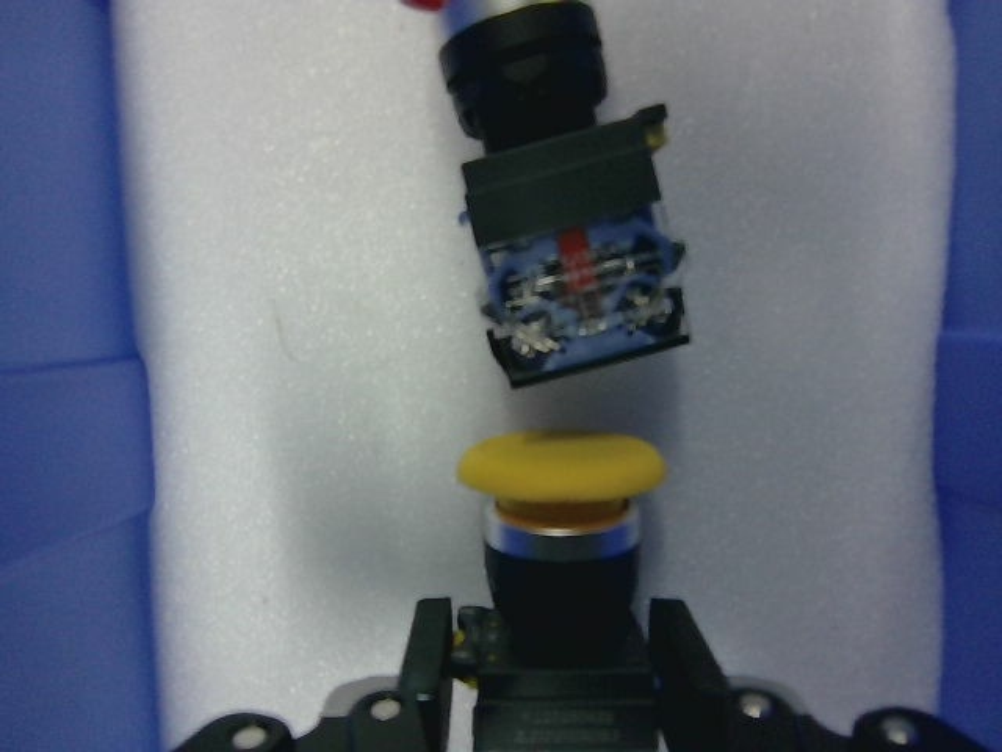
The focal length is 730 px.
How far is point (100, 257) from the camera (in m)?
0.145
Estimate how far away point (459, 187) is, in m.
0.154
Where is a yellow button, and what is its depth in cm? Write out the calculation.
Location: (540, 466)
Endpoints: (459, 467), (664, 467)
Size in pixels = 664 - 459 = 205 px
Real size ≈ 3.8 cm
Depth = focal length * real size / size in pixels = 730 * 3.8 / 205 = 13.5 cm
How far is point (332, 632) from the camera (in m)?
0.158
